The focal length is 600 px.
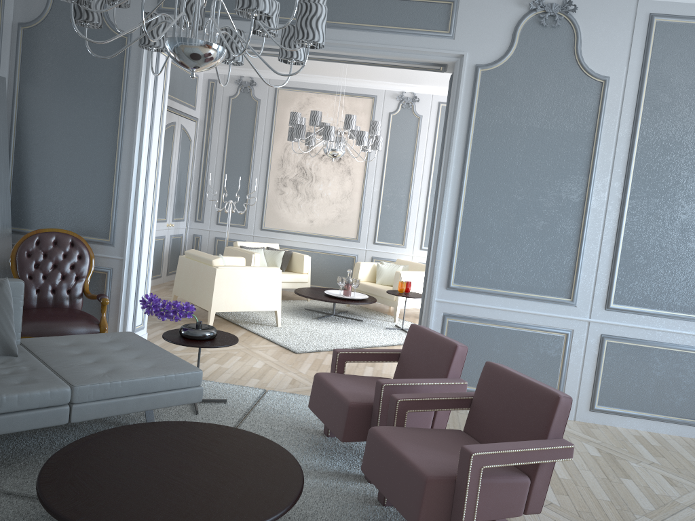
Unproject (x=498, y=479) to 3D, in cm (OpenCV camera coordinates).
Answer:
(53, 80, 210)

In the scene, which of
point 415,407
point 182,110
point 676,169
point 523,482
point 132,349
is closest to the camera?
point 523,482

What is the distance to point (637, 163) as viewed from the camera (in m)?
3.74

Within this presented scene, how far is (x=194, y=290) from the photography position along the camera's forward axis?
5.40 meters

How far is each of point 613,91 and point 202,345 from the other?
2.88 metres

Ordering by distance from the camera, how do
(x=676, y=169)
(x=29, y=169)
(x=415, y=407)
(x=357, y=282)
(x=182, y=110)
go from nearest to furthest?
(x=415, y=407), (x=676, y=169), (x=29, y=169), (x=357, y=282), (x=182, y=110)

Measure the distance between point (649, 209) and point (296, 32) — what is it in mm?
2640

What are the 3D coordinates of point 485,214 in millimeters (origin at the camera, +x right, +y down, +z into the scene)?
(886, -231, 3860)

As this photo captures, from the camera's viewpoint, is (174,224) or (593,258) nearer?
(593,258)

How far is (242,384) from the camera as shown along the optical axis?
3.82 meters

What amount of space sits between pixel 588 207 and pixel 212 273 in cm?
305

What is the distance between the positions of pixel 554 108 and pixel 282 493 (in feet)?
9.45

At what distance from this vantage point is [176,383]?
2.73 m

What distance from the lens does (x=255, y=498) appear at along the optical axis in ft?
6.41

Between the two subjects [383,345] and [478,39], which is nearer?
[478,39]

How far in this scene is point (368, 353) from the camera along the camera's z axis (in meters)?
3.14

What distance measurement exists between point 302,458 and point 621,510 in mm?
1457

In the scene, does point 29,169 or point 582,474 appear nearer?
point 582,474

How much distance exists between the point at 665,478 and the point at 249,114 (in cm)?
614

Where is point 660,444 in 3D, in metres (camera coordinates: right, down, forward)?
(1.89, 1.17, 3.63)

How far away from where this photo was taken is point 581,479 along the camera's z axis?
9.79 feet

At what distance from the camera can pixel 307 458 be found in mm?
2824

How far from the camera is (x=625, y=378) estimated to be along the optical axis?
3829 mm
